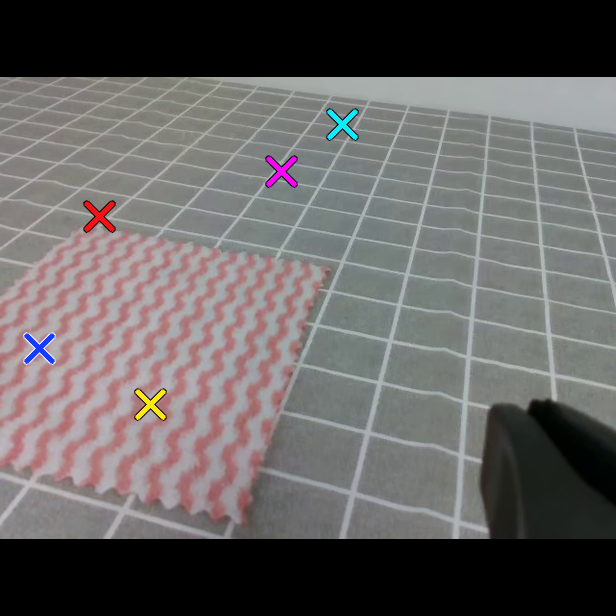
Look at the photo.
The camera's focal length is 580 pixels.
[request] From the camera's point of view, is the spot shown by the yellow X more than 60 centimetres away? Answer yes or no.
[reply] No
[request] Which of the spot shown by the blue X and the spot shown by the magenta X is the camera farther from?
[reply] The spot shown by the magenta X
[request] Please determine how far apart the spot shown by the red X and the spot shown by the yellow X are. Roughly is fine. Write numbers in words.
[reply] Twenty-two centimetres
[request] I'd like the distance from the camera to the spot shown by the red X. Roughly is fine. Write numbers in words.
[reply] Forty-seven centimetres
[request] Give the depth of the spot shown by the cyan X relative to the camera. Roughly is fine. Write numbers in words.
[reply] Sixty-six centimetres
